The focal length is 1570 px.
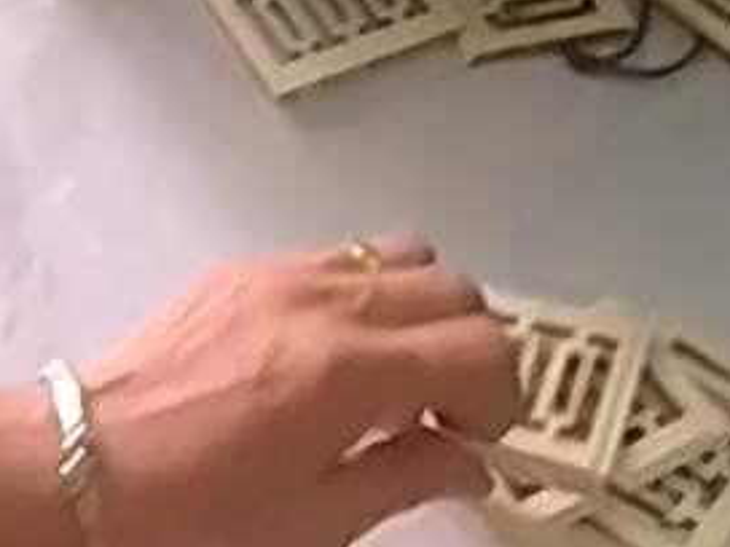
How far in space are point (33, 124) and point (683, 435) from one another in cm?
25.3

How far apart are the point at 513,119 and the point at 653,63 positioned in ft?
0.197

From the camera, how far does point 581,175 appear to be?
0.564m

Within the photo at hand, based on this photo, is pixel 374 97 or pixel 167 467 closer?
pixel 167 467

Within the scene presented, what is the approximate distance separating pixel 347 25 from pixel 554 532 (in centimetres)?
21.3

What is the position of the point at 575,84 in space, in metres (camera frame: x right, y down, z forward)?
(0.078, -0.070, 0.585)

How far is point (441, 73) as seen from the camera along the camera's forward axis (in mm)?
582

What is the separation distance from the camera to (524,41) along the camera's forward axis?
0.591 metres

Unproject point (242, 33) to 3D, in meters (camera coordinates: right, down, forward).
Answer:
(-0.045, -0.088, 0.586)

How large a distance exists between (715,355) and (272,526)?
0.657 ft

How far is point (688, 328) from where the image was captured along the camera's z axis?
1.703 feet

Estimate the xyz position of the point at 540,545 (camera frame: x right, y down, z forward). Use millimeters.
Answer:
(54, 84, 477)

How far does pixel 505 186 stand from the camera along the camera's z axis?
0.561 meters

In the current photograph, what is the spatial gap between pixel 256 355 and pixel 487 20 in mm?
266

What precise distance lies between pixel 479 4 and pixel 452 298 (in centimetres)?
23.6

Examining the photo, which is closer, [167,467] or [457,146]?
[167,467]

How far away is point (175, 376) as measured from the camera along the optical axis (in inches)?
14.49

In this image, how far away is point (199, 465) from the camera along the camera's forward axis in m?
0.356

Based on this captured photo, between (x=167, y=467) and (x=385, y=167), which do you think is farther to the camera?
(x=385, y=167)

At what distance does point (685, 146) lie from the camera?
572mm

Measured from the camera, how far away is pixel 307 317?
1.183ft
